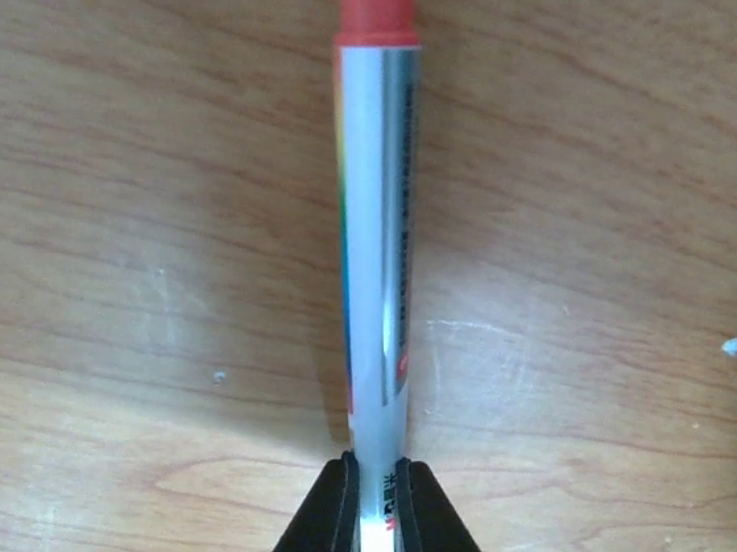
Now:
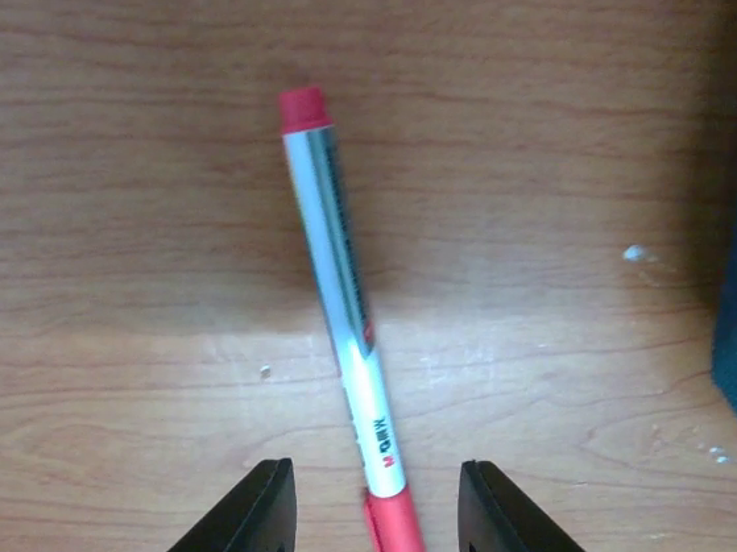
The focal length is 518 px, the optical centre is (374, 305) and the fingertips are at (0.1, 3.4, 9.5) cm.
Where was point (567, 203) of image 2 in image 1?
[685, 264]
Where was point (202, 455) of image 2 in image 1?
[101, 463]
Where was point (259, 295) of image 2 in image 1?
[233, 278]
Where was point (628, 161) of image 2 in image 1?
out of view
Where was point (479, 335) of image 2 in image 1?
[512, 398]
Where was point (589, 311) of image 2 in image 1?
[653, 401]
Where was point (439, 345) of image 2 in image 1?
[458, 400]
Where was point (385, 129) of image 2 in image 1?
[490, 92]
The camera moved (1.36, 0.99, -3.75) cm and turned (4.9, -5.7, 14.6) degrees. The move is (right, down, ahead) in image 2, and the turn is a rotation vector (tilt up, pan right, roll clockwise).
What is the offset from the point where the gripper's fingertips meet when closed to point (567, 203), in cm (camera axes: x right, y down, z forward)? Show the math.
In image 1: (685, 264)
Lens distortion: small
Without the rotation = (685, 264) rotated by (-4.9, 5.7, -14.6) degrees = (739, 219)
Disparity in x = 739 - 567 = 172 px
Pixels from centre = 739 - 374 = 365 px
Depth = (focal length * move right - pixels from centre * move ahead) / disparity = (518 * 1.36 - 365 * (-3.75)) / 172 = (704.48 - (-1368.75)) / 172 = 2073.23 / 172 = 12.1 cm
Right of the camera = (x - centre x) * depth / focal length = (567 - 374) * 12.1 / 518 = 4.5 cm
Down from the camera = (y - centre y) * depth / focal length = (203 - 305) * 12.1 / 518 = -2.4 cm
From the fingertips = (right, down, depth) - fingertips = (4.5, -2.4, 12.1) - (0.1, 3.4, 9.5) = (4.4, -5.8, 2.6) cm
Between the fingers? no
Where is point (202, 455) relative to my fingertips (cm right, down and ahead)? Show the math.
In image 1: (101, 463)
Lens distortion: small
Without the rotation = (101, 463) rotated by (-4.9, 5.7, -14.6) degrees = (208, 562)
Disparity in y = 562 - 455 = 107 px
Pixels from centre = 562 - 305 = 257 px
Depth = (focal length * move down - pixels from centre * move ahead) / disparity = (518 * 0.99 - 257 * (-3.75)) / 107 = (512.82 - (-963.75)) / 107 = 1476.57 / 107 = 13.8 cm
Right of the camera = (x - centre x) * depth / focal length = (202 - 374) * 13.8 / 518 = -4.6 cm
Down from the camera = (y - centre y) * depth / focal length = (455 - 305) * 13.8 / 518 = 4.0 cm
From the fingertips = (right, down, depth) - fingertips = (-4.6, 4.0, 13.8) - (0.1, 3.4, 9.5) = (-4.7, 0.6, 4.3) cm
Between the fingers? no
